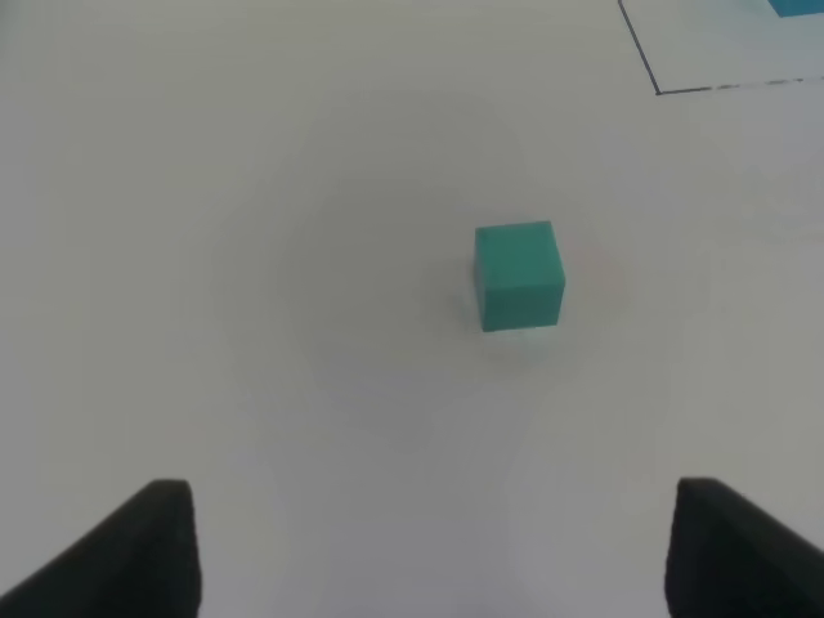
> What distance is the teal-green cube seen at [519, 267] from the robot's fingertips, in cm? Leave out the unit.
26.9
